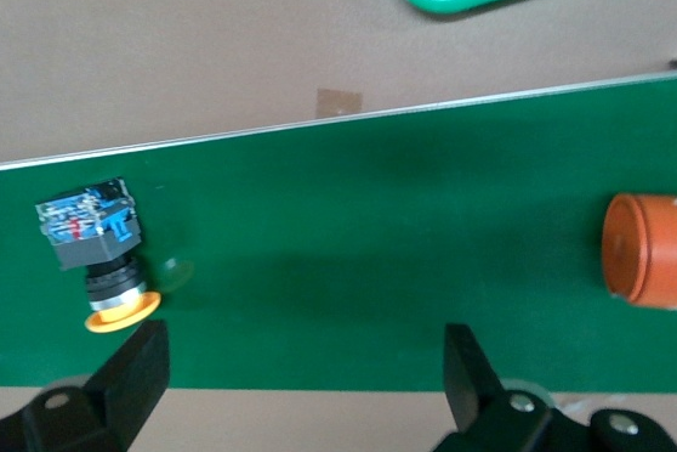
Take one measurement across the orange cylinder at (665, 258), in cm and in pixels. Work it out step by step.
True size ≈ 4.3 cm
Endpoints: (663, 308), (668, 196)
Size in pixels = sqrt((668 - 663)^2 + (308 - 196)^2) = 112 px
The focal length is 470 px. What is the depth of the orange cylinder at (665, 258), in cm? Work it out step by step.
Distance from the camera = focal length * true size / size in pixels = 470 * 4.3 / 112 = 18.0 cm
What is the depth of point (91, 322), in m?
0.26
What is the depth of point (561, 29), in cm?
26.0
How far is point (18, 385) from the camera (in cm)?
32.1
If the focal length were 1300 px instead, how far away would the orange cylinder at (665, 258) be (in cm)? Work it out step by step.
Distance from the camera = focal length * true size / size in pixels = 1300 * 4.3 / 112 = 49.9 cm
